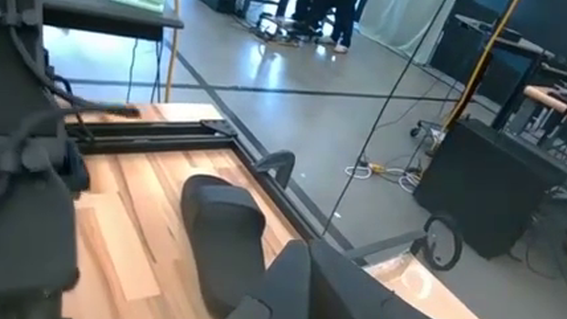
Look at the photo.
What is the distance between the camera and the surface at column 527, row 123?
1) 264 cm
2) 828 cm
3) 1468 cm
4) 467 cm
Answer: 1) 264 cm
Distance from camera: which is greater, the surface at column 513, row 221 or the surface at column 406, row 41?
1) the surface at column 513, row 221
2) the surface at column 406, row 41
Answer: 2) the surface at column 406, row 41
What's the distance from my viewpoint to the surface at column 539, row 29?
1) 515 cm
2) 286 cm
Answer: 2) 286 cm
